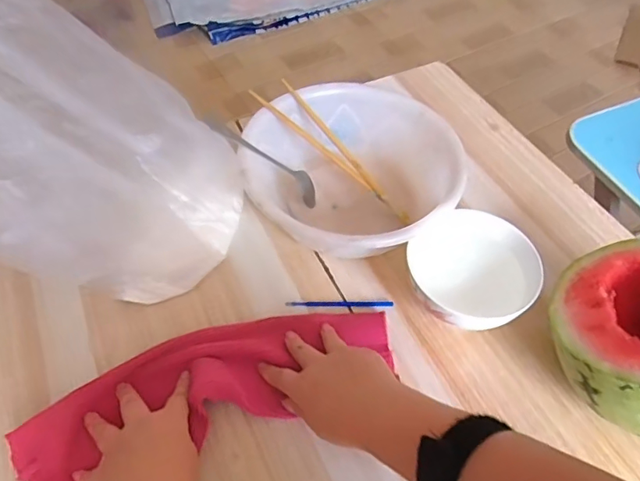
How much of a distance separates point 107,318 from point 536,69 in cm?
162.1

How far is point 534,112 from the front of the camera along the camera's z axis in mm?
1533

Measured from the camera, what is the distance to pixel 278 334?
502mm

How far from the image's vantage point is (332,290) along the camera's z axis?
54.6 cm

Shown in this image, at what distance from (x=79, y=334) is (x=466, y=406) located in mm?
377

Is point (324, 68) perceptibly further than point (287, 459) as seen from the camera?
Yes

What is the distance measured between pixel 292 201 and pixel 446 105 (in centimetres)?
29.4

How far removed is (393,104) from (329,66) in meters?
1.162

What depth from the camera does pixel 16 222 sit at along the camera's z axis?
1.285 ft

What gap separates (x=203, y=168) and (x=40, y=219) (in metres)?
0.197

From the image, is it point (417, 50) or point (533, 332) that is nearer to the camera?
point (533, 332)

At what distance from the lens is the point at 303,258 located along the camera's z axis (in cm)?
56.9

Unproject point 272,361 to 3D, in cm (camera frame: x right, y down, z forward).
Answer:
(-4.4, 11.3, 48.0)

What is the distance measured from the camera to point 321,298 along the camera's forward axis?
21.27 inches

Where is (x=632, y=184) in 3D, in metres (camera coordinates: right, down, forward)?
(0.393, -0.070, 0.645)

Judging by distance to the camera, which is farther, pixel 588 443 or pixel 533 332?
pixel 533 332

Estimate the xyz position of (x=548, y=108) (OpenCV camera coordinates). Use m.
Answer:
(0.673, -0.388, 1.516)

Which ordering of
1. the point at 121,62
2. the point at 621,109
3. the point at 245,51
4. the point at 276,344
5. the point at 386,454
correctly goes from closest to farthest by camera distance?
1. the point at 386,454
2. the point at 121,62
3. the point at 276,344
4. the point at 621,109
5. the point at 245,51

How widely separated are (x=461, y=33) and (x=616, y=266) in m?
1.432

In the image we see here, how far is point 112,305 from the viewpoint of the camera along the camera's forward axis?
524 mm

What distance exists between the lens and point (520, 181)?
657 millimetres

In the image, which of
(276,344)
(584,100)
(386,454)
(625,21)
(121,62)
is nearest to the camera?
(386,454)

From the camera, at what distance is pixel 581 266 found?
481mm
